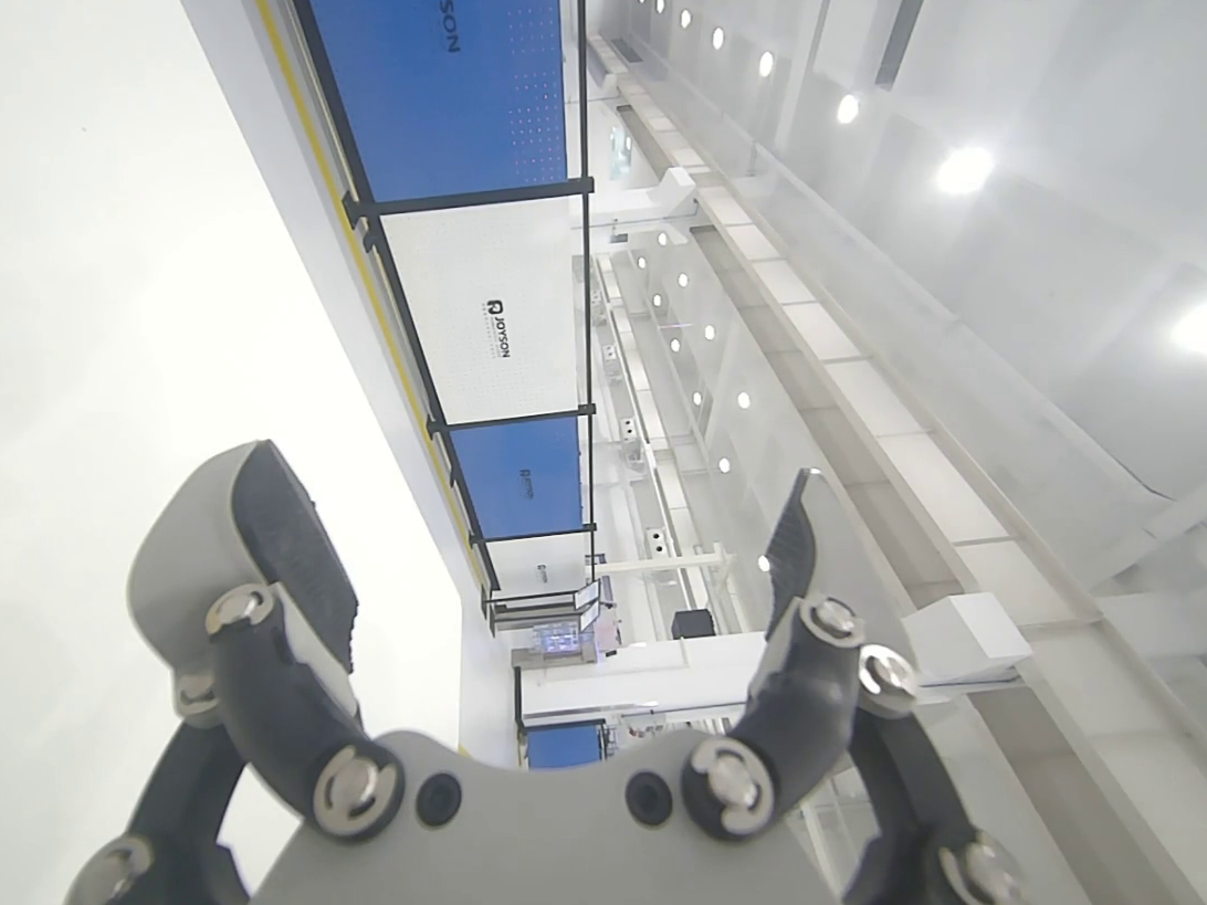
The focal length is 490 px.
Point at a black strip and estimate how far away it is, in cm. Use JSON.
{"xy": [569, 187], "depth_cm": 166.9}
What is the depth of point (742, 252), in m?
4.787
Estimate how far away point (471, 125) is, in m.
1.533
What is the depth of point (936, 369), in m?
3.616
